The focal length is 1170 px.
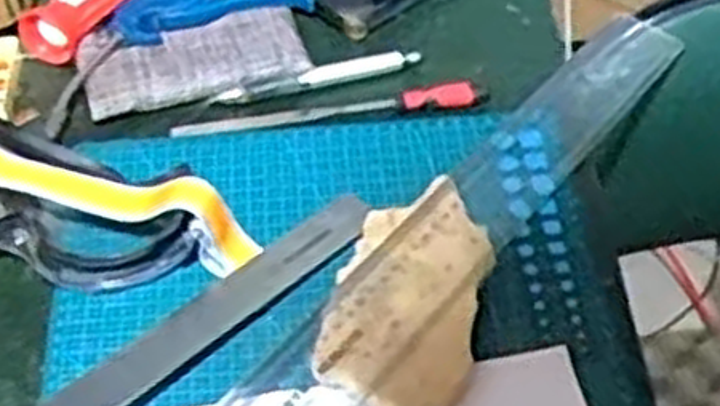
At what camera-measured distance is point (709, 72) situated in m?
0.81

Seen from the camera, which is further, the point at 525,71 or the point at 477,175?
the point at 525,71

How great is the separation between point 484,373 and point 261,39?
29.6cm

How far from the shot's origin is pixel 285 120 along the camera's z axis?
2.432 ft

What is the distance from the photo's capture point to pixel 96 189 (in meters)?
0.65

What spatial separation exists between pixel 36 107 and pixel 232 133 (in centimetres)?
13.6

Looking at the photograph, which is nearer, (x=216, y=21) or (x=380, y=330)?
(x=380, y=330)

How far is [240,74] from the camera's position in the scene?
756 mm

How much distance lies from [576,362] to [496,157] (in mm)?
145

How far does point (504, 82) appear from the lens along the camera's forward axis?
756 millimetres

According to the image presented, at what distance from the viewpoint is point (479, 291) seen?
62.6cm

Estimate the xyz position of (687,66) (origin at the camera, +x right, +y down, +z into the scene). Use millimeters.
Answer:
(222, -93, 810)

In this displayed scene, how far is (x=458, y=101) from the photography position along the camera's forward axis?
0.74 metres

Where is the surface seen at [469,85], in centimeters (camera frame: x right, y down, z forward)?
(6.9, -7.5, 74.6)

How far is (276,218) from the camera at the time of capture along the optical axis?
68.4cm

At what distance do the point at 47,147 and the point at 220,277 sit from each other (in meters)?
0.13

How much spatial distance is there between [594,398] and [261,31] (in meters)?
0.34

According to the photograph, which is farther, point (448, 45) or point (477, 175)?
point (448, 45)

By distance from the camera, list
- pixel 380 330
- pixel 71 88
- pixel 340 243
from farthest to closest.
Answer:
pixel 71 88 → pixel 340 243 → pixel 380 330

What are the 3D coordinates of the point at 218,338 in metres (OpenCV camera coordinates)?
(-0.073, 0.070, 0.606)

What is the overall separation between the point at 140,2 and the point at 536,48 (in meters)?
0.27

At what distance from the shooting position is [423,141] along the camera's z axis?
0.72 metres

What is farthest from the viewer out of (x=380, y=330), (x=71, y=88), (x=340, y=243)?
(x=71, y=88)
